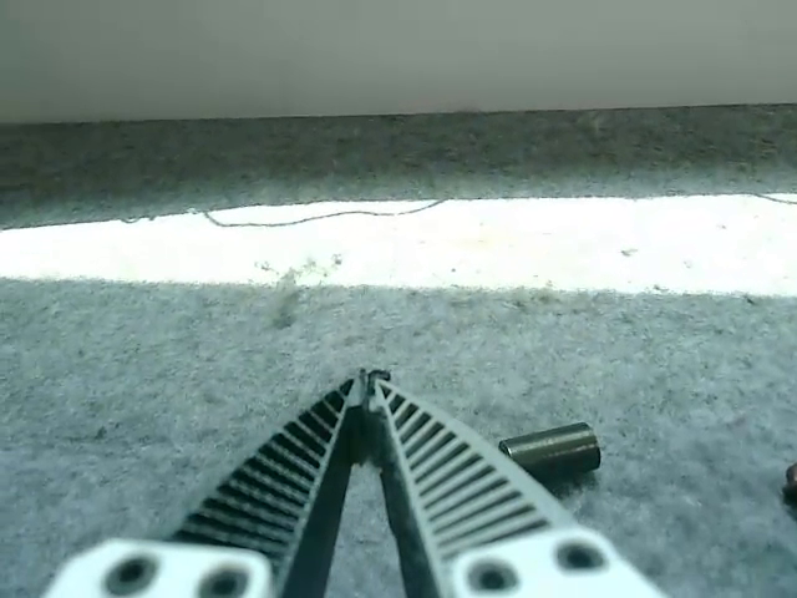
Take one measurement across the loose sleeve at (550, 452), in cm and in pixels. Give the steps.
True size ≈ 1.8 cm
Edges: (545, 430), (556, 478)
Size in the image = √((556 - 545)² + (478 - 430)²) = 49 px
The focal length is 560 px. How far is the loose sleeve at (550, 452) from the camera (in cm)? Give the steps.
Distance from the camera = focal length · true size / size in the image = 560 · 1.8 / 49 = 20.6 cm
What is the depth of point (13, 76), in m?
0.441
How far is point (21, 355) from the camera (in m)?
0.275
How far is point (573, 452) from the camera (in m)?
0.209
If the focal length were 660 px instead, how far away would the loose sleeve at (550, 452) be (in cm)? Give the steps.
Distance from the camera = focal length · true size / size in the image = 660 · 1.8 / 49 = 24.2 cm
